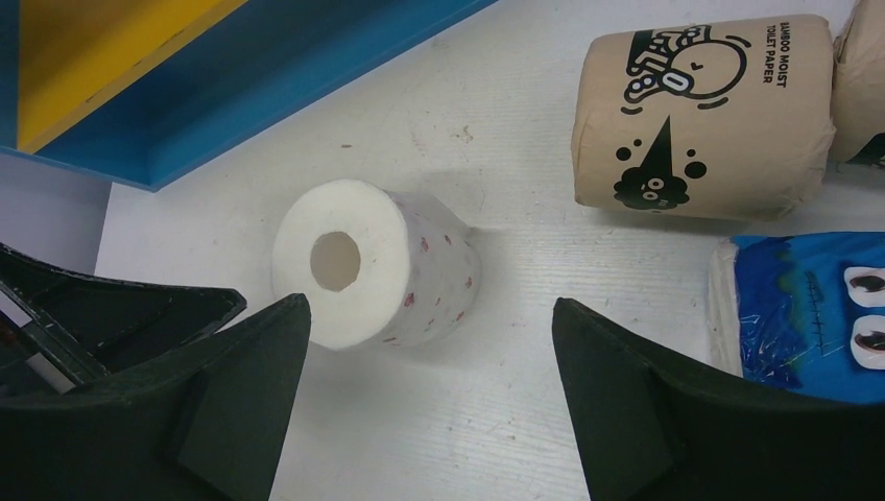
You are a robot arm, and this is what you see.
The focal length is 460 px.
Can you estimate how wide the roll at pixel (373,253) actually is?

I'd estimate 3.9 inches.

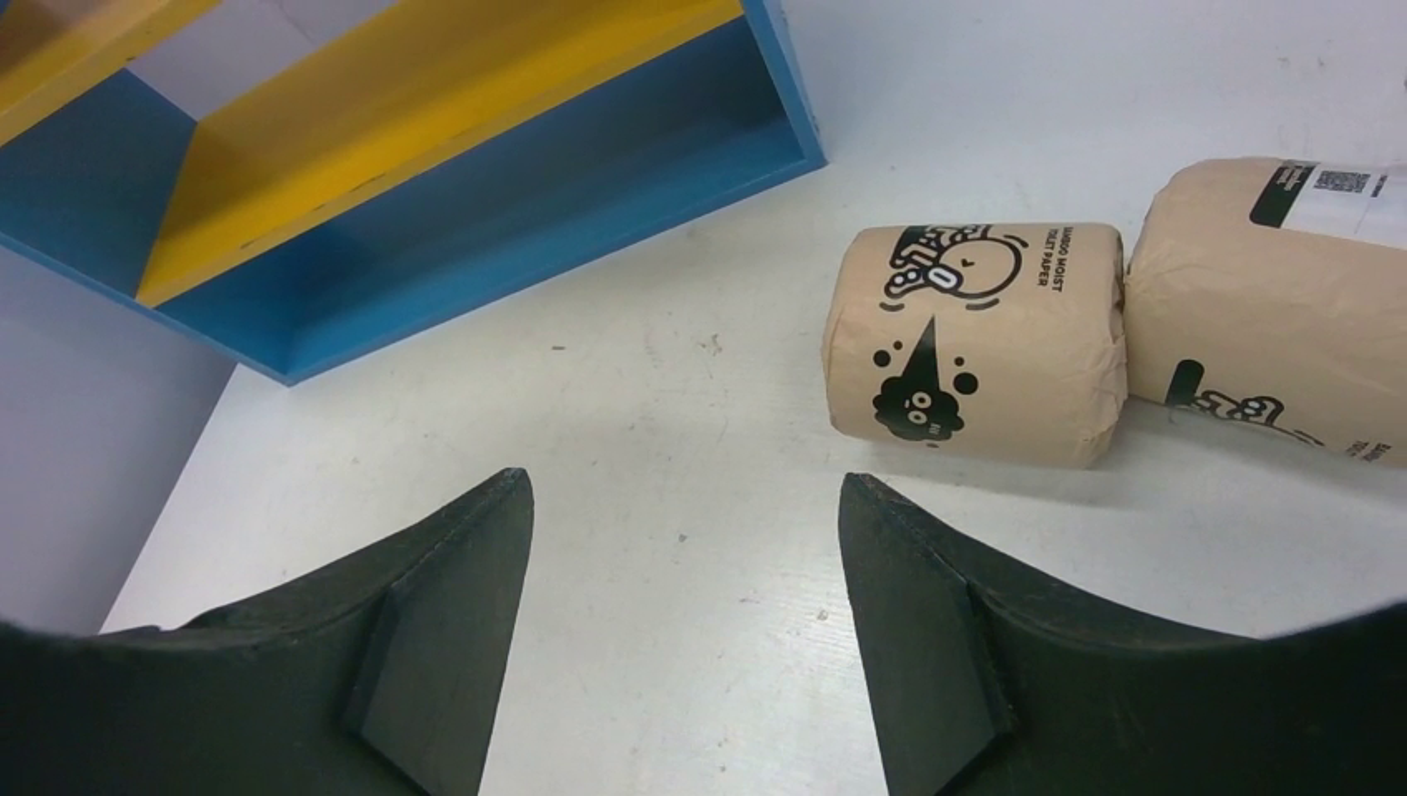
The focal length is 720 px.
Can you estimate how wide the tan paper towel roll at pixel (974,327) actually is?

I'd estimate 4.6 inches.

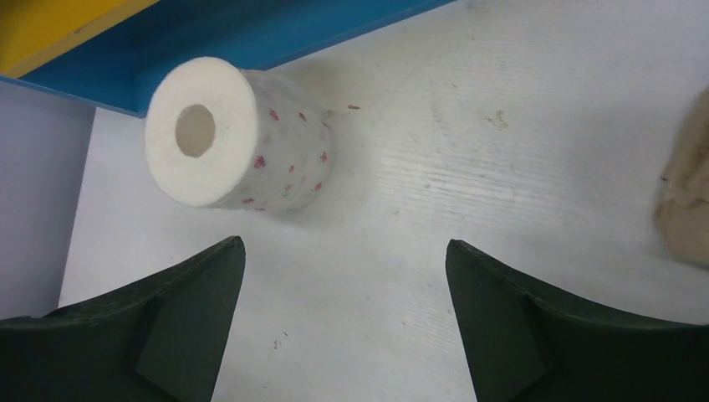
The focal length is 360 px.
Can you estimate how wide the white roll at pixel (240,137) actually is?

I'd estimate 3.8 inches.

